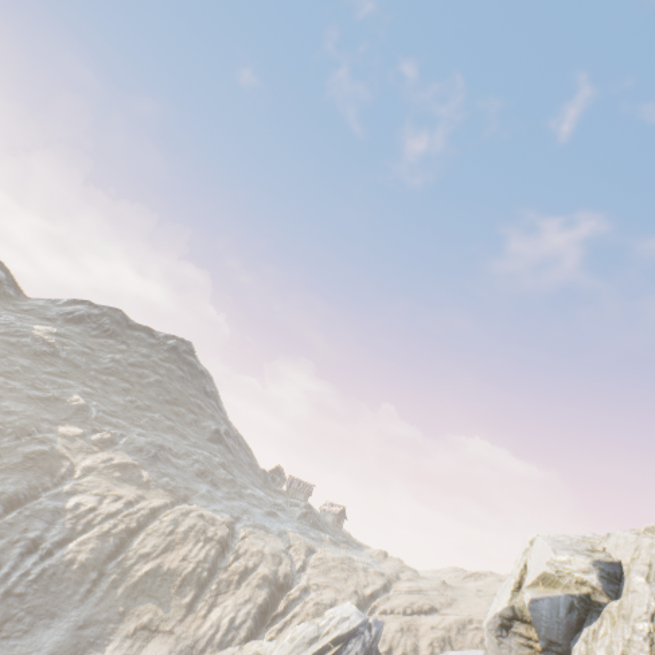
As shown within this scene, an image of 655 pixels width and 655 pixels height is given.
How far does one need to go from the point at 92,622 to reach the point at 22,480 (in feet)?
60.4

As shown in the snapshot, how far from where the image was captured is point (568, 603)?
23108 millimetres

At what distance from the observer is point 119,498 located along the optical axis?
5130 cm

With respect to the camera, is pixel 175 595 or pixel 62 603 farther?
pixel 175 595

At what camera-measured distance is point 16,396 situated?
2435 inches

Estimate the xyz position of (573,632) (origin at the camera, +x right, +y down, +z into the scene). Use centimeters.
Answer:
(1219, 1517, 2273)

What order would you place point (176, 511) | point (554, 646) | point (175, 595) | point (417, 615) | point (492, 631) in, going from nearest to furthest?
point (554, 646)
point (492, 631)
point (175, 595)
point (417, 615)
point (176, 511)

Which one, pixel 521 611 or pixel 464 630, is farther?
pixel 464 630

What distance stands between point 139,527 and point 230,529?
39.7ft

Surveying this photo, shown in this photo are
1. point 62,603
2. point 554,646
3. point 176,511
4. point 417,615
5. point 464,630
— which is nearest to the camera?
point 554,646

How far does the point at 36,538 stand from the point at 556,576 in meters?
41.3

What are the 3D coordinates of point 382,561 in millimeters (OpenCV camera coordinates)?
(8473, 36968, 70609)

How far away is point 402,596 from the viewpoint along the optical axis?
172 ft

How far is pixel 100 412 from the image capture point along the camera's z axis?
7301cm

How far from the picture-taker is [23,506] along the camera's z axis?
42463 millimetres

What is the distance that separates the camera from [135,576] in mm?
40484

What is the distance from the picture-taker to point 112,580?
3888 cm

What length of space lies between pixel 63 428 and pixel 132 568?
29.7 meters

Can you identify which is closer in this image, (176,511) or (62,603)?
(62,603)

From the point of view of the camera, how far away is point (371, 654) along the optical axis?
30588mm

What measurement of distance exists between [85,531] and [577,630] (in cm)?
4220

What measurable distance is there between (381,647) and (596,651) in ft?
80.9

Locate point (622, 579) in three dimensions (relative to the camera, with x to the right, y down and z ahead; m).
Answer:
(14.80, 12.65, 22.98)
